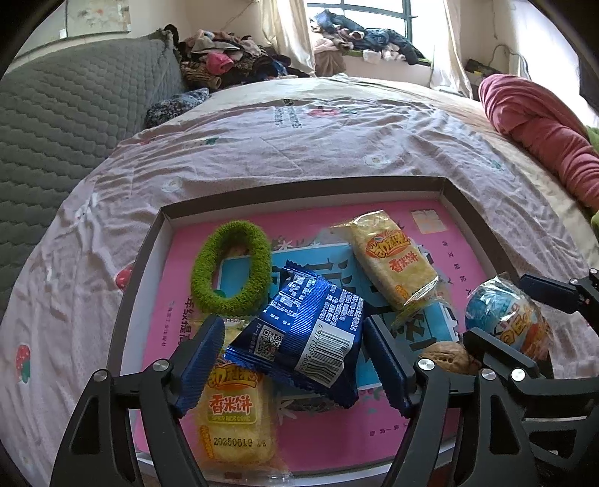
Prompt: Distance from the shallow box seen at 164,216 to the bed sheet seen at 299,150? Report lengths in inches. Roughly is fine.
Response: 8

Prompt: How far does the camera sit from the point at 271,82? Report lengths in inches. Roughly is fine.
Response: 39

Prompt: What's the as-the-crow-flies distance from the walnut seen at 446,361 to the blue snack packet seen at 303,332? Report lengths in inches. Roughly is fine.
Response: 3

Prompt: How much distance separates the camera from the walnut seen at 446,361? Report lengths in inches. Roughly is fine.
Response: 4

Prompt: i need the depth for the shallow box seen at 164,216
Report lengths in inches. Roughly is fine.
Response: 8

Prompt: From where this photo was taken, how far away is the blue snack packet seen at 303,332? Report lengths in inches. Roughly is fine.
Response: 4

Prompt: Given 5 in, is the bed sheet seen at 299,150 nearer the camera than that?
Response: No.

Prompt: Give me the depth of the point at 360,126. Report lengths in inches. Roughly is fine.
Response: 14

